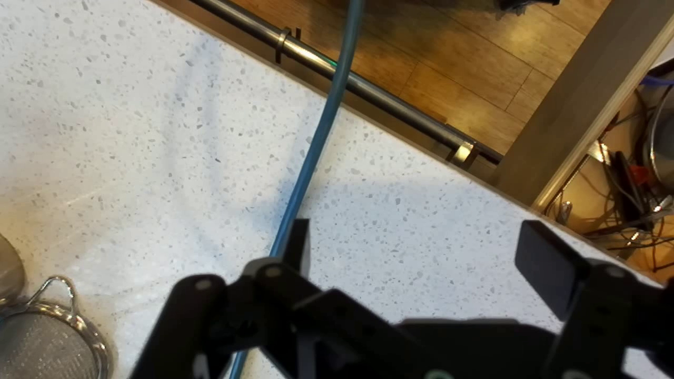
(1) Tell me by how much point (660, 273) is farther from the camera than point (202, 220).
A. 17cm B. 9cm C. 5cm
Solution: A
(2) Who's closer to the camera, point (157, 237) or point (340, 305)?
A. point (157, 237) B. point (340, 305)
Solution: B
(3) Order point (167, 71) and point (574, 352) by distance to the camera: which is closest?
A. point (167, 71) B. point (574, 352)
Solution: B
(4) Estimate the camera's range to point (299, 136).
A. 26cm B. 12cm
Solution: A
